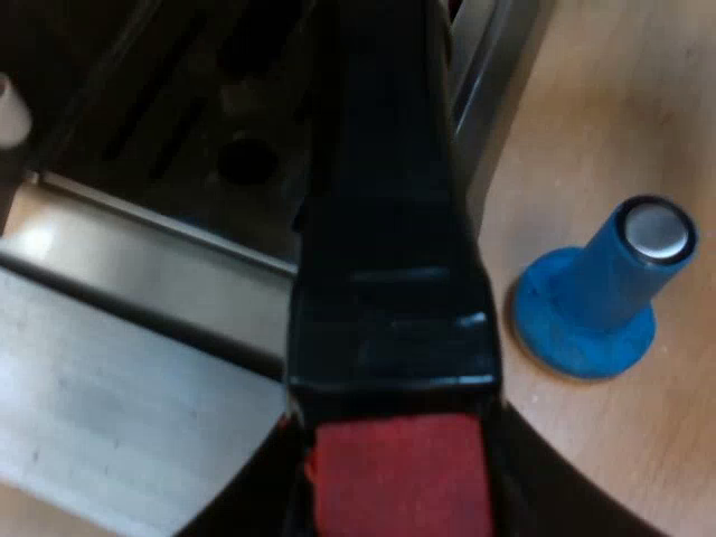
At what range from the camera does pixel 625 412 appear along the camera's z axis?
244mm

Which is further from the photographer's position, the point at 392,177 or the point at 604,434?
the point at 604,434

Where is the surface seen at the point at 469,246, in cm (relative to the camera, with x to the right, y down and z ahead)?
(1.3, -0.5, 8.8)

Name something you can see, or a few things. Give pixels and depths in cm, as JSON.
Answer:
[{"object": "slotted tray", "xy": [201, 123], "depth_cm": 21.8}, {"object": "blue tamper", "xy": [599, 297], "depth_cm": 21.6}, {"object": "black handle", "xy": [386, 224], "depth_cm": 8.9}]

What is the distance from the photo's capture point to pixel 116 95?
221 millimetres

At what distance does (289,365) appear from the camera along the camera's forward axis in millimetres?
78

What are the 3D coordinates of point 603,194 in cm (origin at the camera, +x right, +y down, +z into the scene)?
(9.8, -3.8, 28.3)

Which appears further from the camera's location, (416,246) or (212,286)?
(212,286)

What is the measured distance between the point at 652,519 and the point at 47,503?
7.85 inches

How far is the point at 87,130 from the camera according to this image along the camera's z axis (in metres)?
0.215

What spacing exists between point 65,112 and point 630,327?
0.656 ft

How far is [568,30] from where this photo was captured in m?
0.319

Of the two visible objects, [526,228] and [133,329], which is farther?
[526,228]

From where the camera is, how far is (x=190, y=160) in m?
0.212

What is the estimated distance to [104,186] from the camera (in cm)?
20.7

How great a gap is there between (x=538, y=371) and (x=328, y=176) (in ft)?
0.575

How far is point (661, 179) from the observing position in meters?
0.287

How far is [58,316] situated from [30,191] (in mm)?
41
